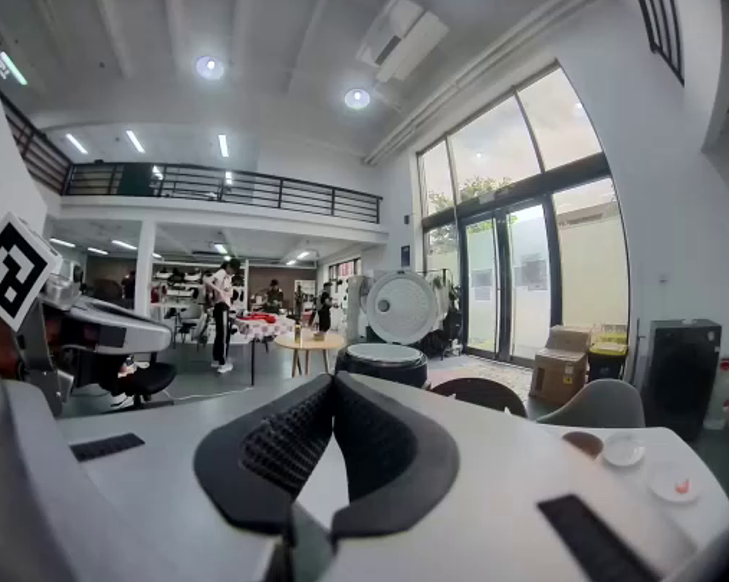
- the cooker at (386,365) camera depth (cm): 60
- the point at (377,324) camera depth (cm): 89
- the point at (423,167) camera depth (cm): 521
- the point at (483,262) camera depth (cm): 387
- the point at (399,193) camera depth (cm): 555
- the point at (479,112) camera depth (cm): 352
